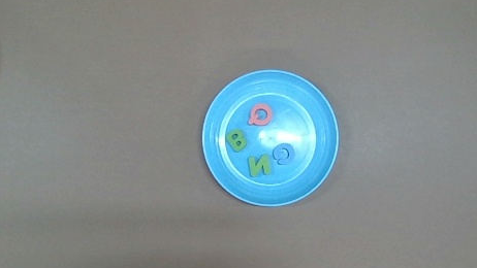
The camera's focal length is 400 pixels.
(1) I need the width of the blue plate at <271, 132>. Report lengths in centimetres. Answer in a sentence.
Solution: The blue plate at <271, 132> measures 19.7 centimetres across.
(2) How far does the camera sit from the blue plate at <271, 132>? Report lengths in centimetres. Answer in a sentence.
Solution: Looking through the camera, the blue plate at <271, 132> is about 59.8 centimetres away.
